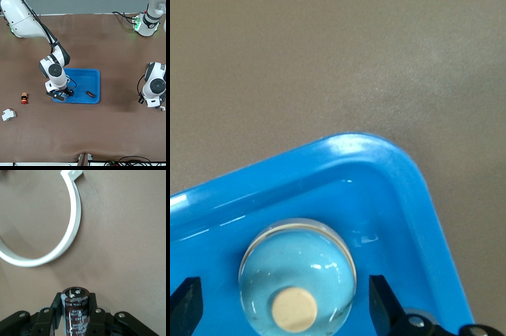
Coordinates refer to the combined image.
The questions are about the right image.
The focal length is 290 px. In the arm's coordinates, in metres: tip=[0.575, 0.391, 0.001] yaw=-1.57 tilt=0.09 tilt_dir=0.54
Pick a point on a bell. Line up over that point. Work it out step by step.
Bell: pixel (296, 283)
Spot straight below the gripper: (285, 281)
Error right in the picture ≈ 0.009 m
Error up in the picture ≈ 0.013 m
Picture right, in the arm's axes = (cos(yaw), sin(yaw)) = (cos(-1.57), sin(-1.57)) = (0.001, -1.000)
Picture up, in the arm's axes = (-sin(yaw), cos(yaw)) = (1.000, 0.001)
Move = error right × picture right + error up × picture up = 0.009 × (0.001, -1.000) + 0.013 × (1.000, 0.001) = (0.013, -0.009) m
New position = tip + move = (0.575, 0.391) + (0.013, -0.009) = (0.588, 0.382) m
Distance to move = √(0.013² + (-0.009)²) = 0.016 m
Lined up before the move (within 0.02 m)? 0.016 < 0.02, so yes
